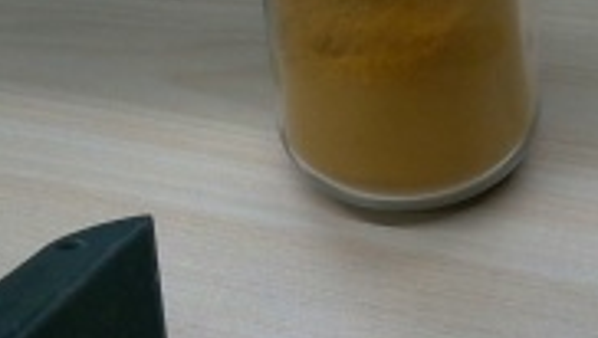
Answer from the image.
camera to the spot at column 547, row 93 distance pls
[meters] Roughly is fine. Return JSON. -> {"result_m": 0.28}
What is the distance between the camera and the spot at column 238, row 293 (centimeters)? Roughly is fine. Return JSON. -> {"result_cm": 22}
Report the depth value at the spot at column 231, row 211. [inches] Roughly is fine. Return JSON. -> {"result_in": 10}
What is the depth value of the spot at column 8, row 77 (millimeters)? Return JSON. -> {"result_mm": 345}
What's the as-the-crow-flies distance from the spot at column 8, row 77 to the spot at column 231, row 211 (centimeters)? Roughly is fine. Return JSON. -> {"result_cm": 15}
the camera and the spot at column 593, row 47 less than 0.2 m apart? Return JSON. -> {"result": false}
